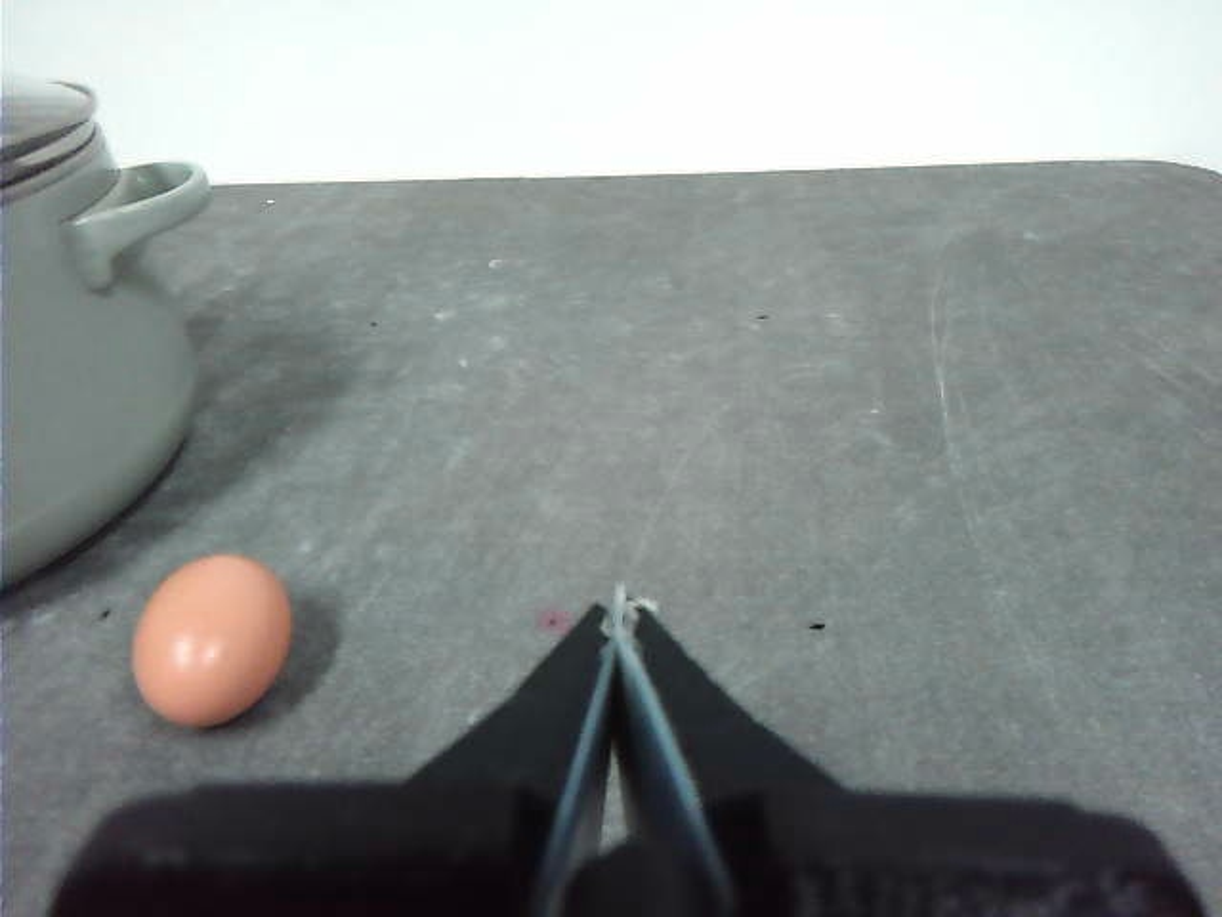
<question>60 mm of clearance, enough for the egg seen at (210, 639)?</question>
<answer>Yes</answer>
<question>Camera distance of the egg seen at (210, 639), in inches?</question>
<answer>Somewhere near 9.7 in.</answer>
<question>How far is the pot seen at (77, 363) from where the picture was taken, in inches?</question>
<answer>It's 11.7 in away.</answer>
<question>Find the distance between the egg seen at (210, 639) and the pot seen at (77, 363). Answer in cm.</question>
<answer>About 12.1 cm apart.</answer>
